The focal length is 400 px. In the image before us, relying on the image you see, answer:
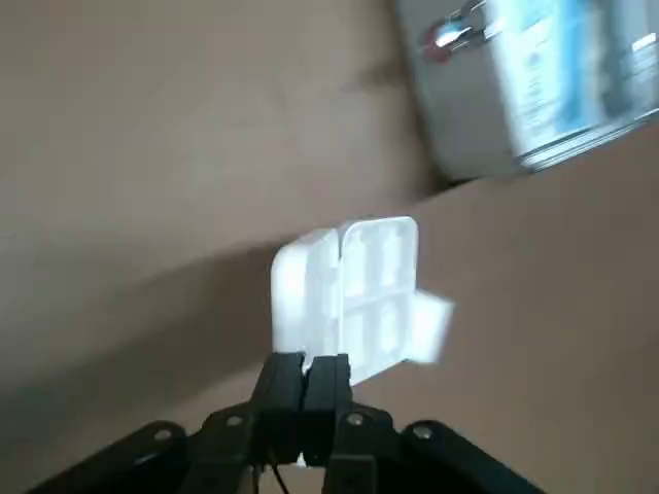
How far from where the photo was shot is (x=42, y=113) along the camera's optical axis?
289 millimetres

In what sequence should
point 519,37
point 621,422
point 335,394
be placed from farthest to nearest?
point 621,422
point 519,37
point 335,394

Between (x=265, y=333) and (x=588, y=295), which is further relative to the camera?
(x=588, y=295)

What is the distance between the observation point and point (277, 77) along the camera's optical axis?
34.7 centimetres

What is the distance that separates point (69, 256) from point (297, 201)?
188 mm

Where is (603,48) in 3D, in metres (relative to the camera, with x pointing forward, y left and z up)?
(0.371, -0.255, 0.190)

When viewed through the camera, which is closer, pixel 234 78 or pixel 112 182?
pixel 112 182

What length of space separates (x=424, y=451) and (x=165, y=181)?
29.9cm

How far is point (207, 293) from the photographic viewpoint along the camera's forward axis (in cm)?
34.5

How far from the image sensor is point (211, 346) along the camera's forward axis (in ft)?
1.149

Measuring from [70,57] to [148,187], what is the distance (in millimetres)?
107

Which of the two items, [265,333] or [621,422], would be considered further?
[621,422]

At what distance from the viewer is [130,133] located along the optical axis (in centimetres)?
31.1

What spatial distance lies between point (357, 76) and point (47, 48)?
0.247 metres

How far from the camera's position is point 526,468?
20.21 inches

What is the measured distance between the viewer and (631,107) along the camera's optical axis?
37.6cm

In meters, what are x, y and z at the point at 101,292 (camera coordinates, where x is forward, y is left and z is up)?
(0.314, 0.184, -0.033)

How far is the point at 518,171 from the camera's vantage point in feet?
1.094

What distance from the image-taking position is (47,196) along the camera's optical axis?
29.5 cm

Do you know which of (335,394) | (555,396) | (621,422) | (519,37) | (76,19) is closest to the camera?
(335,394)

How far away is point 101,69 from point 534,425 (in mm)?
607

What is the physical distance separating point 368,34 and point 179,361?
1.130 feet

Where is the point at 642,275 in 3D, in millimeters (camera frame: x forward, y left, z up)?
(560, -439, -34)
